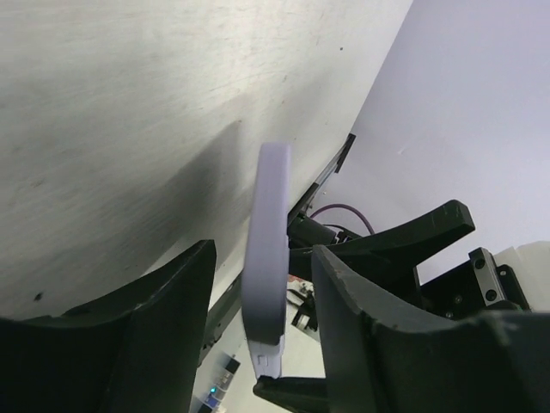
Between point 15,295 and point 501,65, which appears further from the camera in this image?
point 501,65

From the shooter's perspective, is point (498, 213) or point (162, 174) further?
point (498, 213)

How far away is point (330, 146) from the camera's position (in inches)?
18.61

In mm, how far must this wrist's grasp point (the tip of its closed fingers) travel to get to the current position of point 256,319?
42

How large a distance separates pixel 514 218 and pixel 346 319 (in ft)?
2.287

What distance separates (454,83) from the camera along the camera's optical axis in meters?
0.559

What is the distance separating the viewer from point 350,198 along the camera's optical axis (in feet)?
2.453

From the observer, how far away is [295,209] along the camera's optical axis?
452mm

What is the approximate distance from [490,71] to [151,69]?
24.10 inches

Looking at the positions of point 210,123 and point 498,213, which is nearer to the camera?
point 210,123

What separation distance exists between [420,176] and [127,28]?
2.199ft

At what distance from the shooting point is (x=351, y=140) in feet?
2.193

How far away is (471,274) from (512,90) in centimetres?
49.1

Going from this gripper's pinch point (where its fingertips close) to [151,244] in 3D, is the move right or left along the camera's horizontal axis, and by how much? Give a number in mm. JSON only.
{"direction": "left", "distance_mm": 42}

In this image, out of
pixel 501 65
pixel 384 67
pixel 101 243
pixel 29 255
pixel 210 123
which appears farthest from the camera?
pixel 384 67

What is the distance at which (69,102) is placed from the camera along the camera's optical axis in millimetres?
67

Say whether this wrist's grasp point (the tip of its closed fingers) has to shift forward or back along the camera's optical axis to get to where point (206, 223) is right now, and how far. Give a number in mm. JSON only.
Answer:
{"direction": "forward", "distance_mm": 25}

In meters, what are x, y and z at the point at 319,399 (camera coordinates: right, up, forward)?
(0.022, -0.089, 0.157)

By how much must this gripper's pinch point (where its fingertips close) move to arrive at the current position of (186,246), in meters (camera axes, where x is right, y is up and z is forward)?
(-0.037, -0.001, 0.017)

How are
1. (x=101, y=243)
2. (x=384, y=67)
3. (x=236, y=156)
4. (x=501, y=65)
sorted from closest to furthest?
(x=101, y=243), (x=236, y=156), (x=501, y=65), (x=384, y=67)

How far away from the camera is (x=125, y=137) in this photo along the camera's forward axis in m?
0.087

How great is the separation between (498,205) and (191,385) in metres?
0.683

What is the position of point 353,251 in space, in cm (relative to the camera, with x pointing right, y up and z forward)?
(5.0, -2.6, 21.2)

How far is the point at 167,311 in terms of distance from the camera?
0.086 metres

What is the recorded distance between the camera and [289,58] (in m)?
0.162

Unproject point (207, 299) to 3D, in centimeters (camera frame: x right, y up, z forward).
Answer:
(-2.6, -3.6, 13.5)

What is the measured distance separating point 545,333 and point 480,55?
2.067ft
